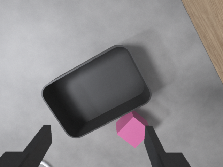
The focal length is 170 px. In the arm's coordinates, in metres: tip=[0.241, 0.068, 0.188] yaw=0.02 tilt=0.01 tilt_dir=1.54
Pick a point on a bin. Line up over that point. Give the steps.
Bin: pixel (97, 91)
Going straight down, the gripper lands at: (103, 88)
Error right in the image ≈ -0.012 m
Error up in the image ≈ -0.008 m
Image right, in the arm's axes = (cos(yaw), sin(yaw)) = (cos(0.02), sin(0.02)) = (1.000, 0.020)
Image up, in the arm's axes = (-sin(yaw), cos(yaw)) = (-0.020, 1.000)
Move = error right * image right + error up * image up = -0.012 * (1.000, 0.020) + (-0.008) * (-0.020, 1.000) = (-0.012, -0.008) m
New position = tip + move = (0.241, 0.068) + (-0.012, -0.008) = (0.229, 0.060) m
Length of the move = sqrt((-0.012)^2 + (-0.008)^2) = 0.014 m
Lined up already (within 0.02 m)? 0.014 < 0.02, so yes
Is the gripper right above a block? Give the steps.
Block: pixel (132, 128)
Going straight down, the gripper lands at: (103, 88)
Error right in the image ≈ 0.052 m
Error up in the image ≈ -0.064 m
Image right, in the arm's axes = (cos(yaw), sin(yaw)) = (cos(0.02), sin(0.02)) = (1.000, 0.020)
Image up, in the arm's axes = (-sin(yaw), cos(yaw)) = (-0.020, 1.000)
Move = error right * image right + error up * image up = 0.052 * (1.000, 0.020) + (-0.064) * (-0.020, 1.000) = (0.053, -0.063) m
New position = tip + move = (0.241, 0.068) + (0.053, -0.063) = (0.294, 0.005) m
Length of the move = sqrt(0.053^2 + (-0.063)^2) = 0.082 m
Lined up (within 0.02 m)? 0.082 >= 0.02, so no
